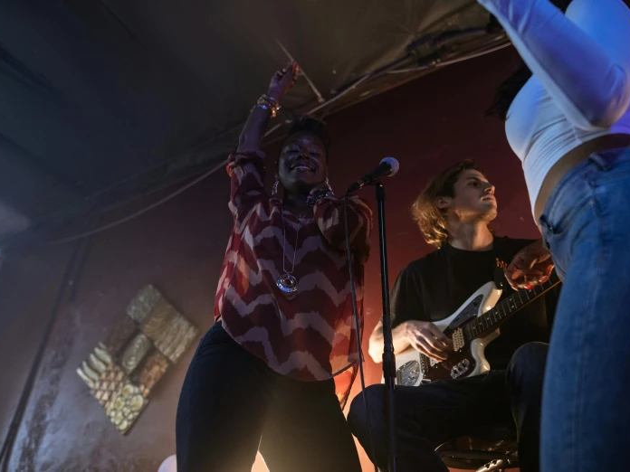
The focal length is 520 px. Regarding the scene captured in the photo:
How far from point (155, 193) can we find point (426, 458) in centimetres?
340

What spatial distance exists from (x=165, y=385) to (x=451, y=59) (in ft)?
8.46

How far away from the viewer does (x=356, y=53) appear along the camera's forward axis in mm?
3320

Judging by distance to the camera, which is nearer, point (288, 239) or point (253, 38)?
point (288, 239)

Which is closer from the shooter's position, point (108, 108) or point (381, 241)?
point (381, 241)

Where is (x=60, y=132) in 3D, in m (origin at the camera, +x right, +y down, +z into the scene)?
(-1.98, -0.81, 3.96)

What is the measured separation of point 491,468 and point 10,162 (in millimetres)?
4210

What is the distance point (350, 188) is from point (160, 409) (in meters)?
2.10

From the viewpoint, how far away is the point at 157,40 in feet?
10.9

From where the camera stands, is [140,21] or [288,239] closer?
[288,239]

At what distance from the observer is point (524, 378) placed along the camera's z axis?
1.40 metres

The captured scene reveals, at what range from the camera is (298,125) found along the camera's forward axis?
7.32 ft

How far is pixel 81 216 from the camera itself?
14.8ft

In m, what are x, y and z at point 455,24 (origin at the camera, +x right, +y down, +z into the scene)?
(0.82, -1.24, 3.04)

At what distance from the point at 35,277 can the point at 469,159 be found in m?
3.74

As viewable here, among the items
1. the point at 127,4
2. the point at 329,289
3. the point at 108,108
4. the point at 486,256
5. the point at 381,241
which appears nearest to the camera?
the point at 381,241

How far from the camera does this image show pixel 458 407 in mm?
1507

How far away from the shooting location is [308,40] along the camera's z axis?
3297 millimetres

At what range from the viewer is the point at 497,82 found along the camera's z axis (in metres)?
2.88

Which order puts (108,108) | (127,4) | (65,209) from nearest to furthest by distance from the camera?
(127,4)
(108,108)
(65,209)

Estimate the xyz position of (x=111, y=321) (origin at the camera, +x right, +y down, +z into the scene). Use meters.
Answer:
(-1.43, 0.60, 3.58)

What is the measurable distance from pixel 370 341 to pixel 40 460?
249cm

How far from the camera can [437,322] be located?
2.02m
